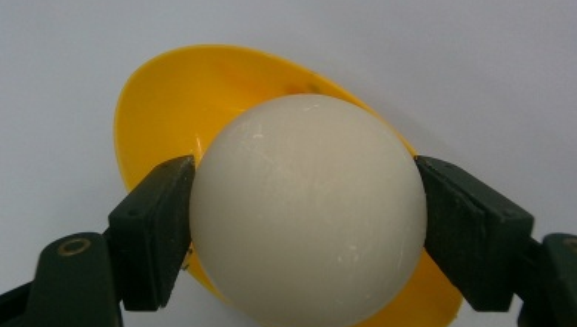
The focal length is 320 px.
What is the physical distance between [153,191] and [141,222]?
0.012 meters

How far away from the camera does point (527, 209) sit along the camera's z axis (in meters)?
0.146

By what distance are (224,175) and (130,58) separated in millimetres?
137

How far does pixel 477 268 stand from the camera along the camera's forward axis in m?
0.071

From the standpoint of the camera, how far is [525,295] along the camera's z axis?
0.066 m

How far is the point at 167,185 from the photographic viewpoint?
3.03 inches

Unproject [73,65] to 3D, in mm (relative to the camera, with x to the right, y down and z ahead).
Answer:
(-126, -57, 182)

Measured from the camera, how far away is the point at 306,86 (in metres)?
0.117

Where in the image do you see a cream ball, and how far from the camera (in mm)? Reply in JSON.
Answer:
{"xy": [308, 210], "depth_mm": 77}

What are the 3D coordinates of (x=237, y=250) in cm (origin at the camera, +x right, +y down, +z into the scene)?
(-1.3, 2.2, 8.0)

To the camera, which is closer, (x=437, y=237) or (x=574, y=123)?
(x=437, y=237)

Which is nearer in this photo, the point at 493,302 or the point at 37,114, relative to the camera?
the point at 493,302

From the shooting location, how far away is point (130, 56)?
180mm

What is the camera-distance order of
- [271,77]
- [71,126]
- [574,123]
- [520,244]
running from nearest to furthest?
[520,244] → [271,77] → [574,123] → [71,126]

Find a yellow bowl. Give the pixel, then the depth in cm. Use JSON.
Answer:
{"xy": [179, 104], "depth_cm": 12.4}

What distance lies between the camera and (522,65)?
0.525 feet

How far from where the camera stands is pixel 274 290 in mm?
78

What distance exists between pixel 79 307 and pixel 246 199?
1.57 inches

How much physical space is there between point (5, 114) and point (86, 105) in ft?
0.166
